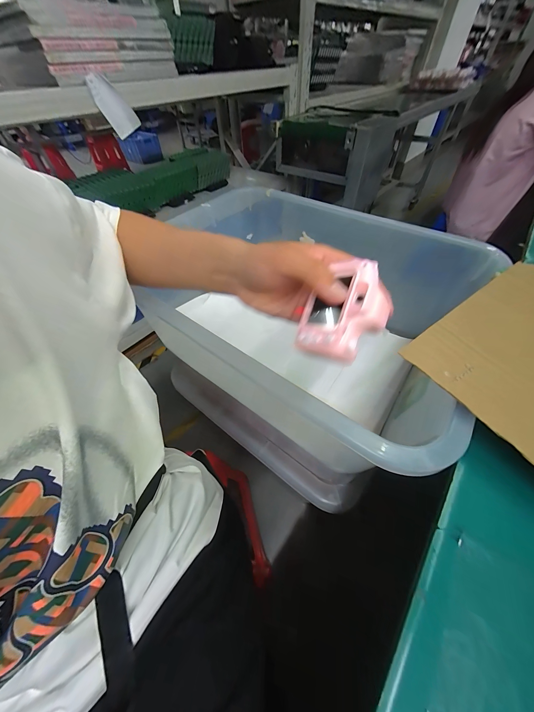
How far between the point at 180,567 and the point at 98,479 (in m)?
0.155

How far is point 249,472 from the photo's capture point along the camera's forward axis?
0.944 metres

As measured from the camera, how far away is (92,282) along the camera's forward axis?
232 mm

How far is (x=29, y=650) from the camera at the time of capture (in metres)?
0.190

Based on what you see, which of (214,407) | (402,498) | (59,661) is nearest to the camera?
(59,661)

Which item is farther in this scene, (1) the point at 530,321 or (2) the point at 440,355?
(1) the point at 530,321

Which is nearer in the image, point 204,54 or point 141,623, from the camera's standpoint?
point 141,623

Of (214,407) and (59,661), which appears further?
(214,407)

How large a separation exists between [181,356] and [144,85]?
1.054 m

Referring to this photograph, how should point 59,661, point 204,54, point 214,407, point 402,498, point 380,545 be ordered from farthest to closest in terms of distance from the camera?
point 204,54 → point 380,545 → point 214,407 → point 402,498 → point 59,661

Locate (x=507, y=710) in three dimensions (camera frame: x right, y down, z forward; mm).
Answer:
(159, 235, 159)

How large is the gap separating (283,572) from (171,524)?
35.22 inches

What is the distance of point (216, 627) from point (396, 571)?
958 millimetres

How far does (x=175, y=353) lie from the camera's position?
58.8 centimetres

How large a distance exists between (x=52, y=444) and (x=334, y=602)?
3.690 feet

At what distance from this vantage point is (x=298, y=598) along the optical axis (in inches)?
33.82

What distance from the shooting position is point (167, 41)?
32.16 inches

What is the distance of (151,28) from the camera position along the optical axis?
79.7 cm

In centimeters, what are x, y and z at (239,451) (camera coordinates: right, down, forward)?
(-11.6, 40.0, 100.2)

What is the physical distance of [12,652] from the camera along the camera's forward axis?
0.600 feet

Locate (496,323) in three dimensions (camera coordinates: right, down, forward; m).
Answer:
(0.301, -0.043, 0.314)

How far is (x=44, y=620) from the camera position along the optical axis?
186mm

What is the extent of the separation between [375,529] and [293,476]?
73.3 centimetres
